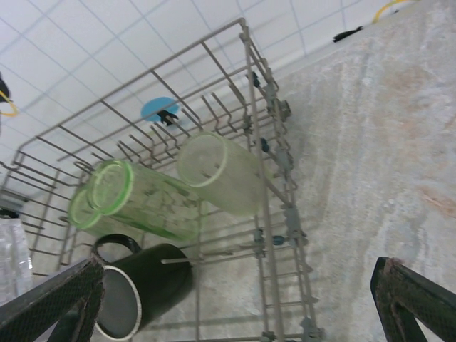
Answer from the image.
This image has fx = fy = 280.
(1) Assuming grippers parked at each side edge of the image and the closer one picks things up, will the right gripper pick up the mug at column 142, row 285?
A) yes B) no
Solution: B)
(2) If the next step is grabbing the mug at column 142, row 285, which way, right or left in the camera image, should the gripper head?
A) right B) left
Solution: B)
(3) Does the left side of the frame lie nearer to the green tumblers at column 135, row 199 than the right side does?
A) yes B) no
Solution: A)
